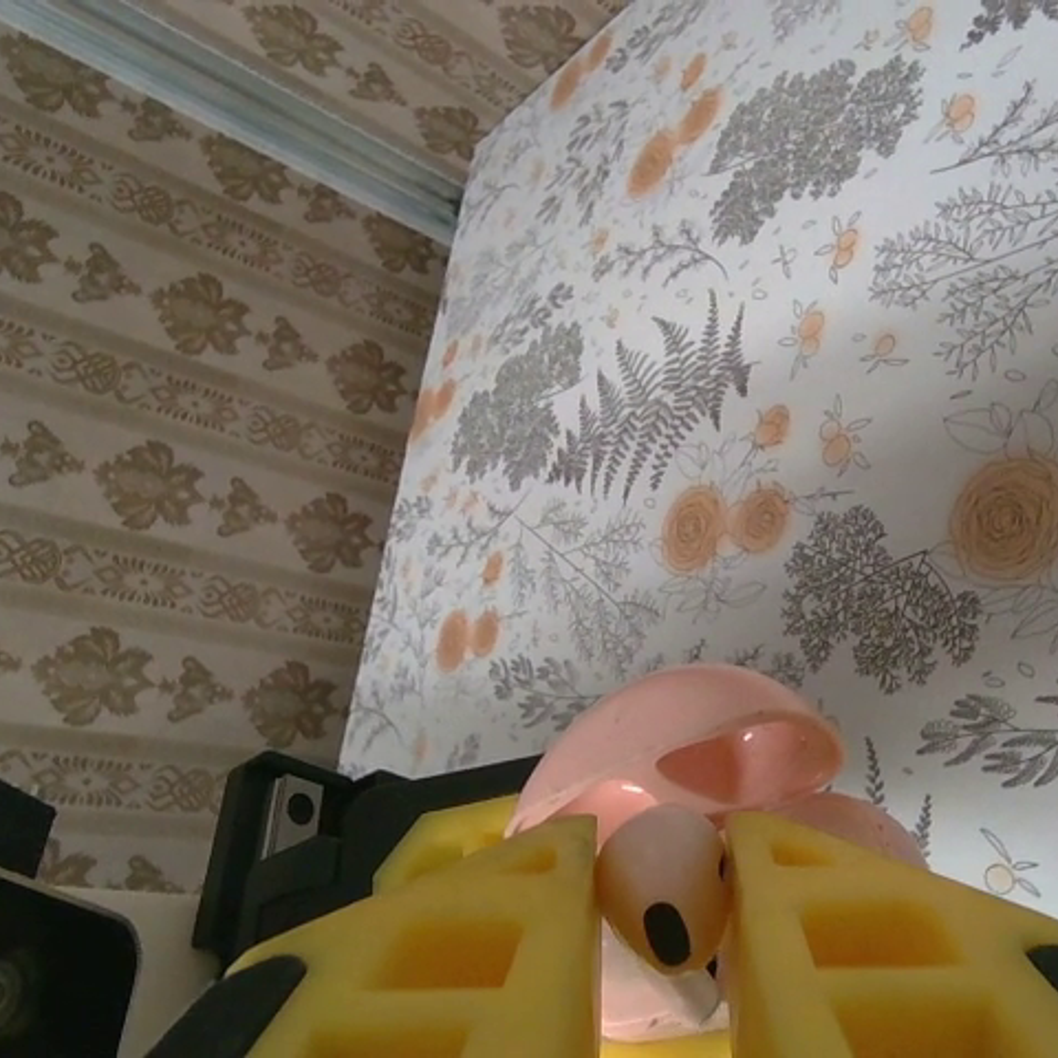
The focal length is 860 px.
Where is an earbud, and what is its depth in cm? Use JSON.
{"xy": [662, 891], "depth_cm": 8.1}
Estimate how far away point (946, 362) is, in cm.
29.6
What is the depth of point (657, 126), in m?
0.50
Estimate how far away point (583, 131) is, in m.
0.58
